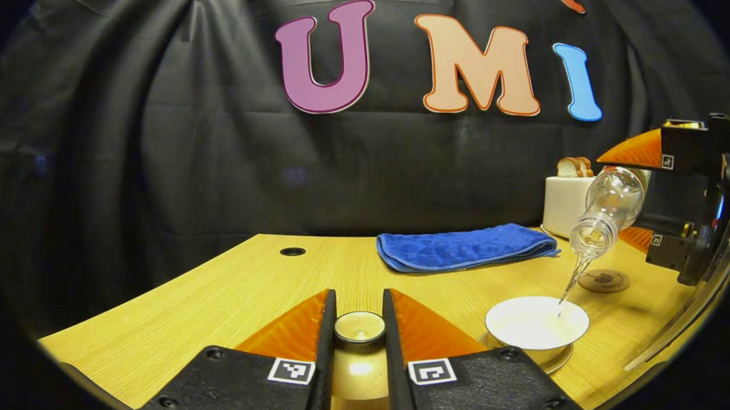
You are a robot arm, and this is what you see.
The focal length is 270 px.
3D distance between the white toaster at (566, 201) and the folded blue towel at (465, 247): 28.9 cm.
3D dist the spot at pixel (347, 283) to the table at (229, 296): 17.1 cm.
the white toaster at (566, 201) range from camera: 47.6 cm.
